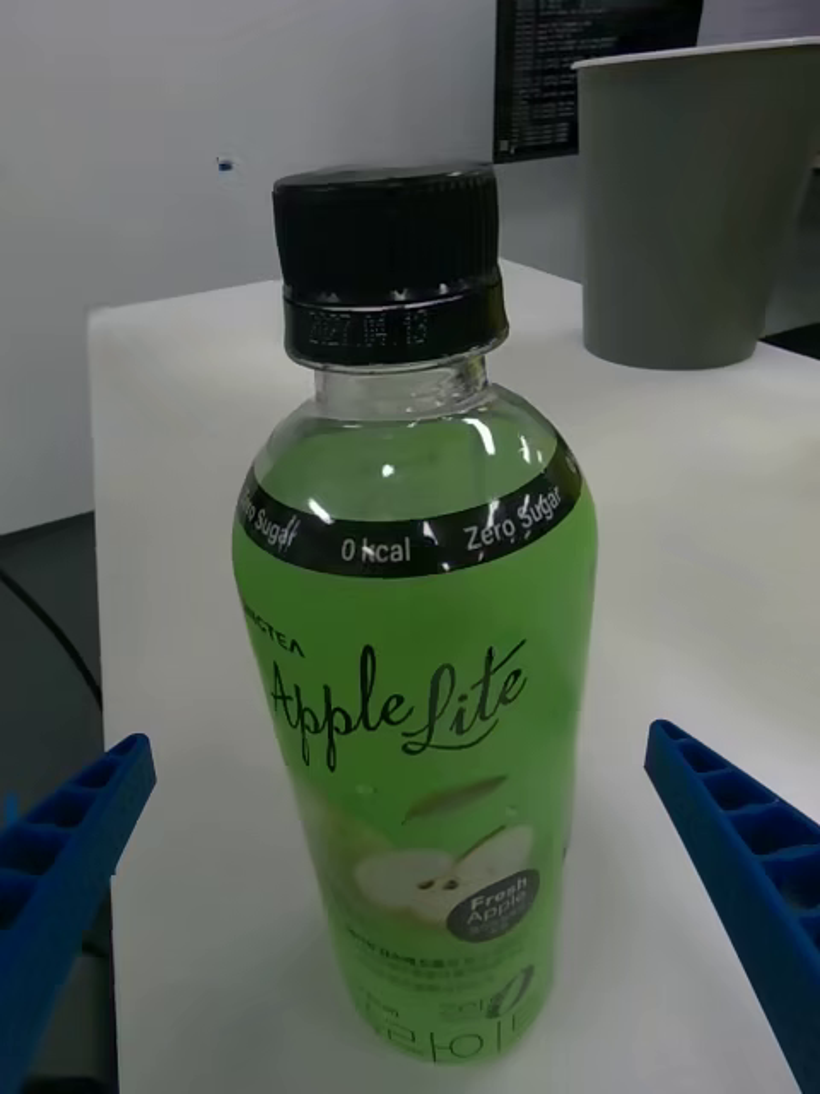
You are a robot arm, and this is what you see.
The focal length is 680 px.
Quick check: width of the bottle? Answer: 57 mm
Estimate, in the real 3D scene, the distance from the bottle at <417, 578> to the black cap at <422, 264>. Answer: 40 mm
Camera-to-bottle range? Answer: 91 mm
